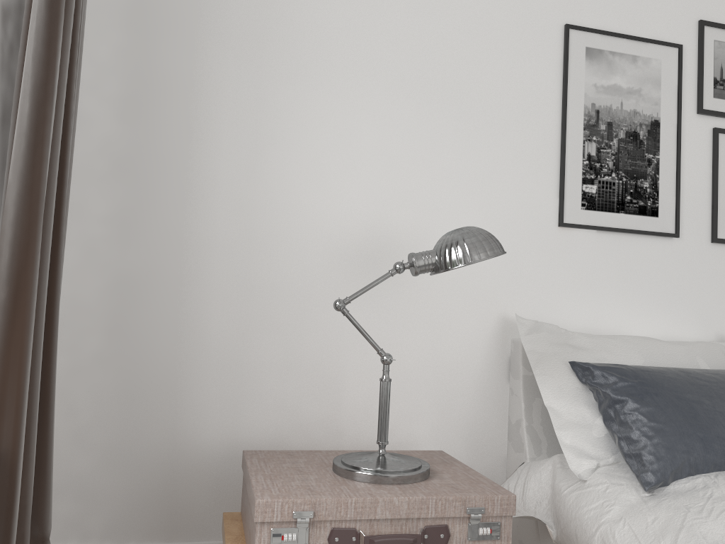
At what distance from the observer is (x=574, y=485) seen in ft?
6.08

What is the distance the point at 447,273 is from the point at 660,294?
92cm

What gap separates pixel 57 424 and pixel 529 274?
1720mm

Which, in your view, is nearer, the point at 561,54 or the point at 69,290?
the point at 69,290

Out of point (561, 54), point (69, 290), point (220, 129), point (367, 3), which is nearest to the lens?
point (69, 290)

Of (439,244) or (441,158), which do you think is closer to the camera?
(439,244)

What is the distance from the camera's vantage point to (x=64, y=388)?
1988 mm

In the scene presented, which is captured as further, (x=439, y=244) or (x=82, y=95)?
(x=82, y=95)

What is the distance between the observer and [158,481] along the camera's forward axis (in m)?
2.04

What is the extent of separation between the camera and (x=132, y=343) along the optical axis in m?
2.05

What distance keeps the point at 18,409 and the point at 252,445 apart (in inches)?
36.3

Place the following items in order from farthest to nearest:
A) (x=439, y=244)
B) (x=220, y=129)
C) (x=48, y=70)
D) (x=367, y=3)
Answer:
1. (x=367, y=3)
2. (x=220, y=129)
3. (x=439, y=244)
4. (x=48, y=70)

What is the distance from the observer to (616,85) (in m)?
2.53

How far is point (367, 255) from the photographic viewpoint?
225 cm

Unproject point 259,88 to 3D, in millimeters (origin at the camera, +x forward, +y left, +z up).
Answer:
(2192, 360, 641)

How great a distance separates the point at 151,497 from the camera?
6.67ft

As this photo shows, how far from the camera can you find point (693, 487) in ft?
5.51

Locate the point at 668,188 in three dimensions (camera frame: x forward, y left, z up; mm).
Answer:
(2568, -1252, 340)

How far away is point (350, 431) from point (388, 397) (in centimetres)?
52

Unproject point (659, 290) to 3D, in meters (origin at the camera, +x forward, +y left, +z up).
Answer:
(2.54, -1.20, -0.08)

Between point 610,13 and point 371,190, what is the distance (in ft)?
4.17

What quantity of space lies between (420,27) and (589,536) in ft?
5.90

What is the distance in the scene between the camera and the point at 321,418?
2.18 metres
